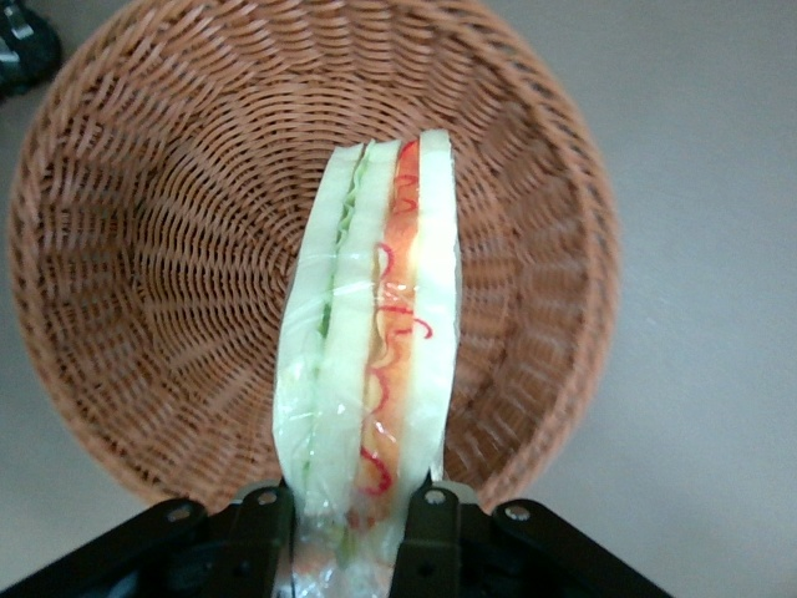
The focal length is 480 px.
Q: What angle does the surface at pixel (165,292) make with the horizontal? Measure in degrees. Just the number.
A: 6
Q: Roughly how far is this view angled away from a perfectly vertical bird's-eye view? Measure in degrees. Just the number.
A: 11
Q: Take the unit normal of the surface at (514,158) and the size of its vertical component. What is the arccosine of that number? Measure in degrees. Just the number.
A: 64
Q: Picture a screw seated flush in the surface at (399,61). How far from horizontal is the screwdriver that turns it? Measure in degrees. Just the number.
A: 31
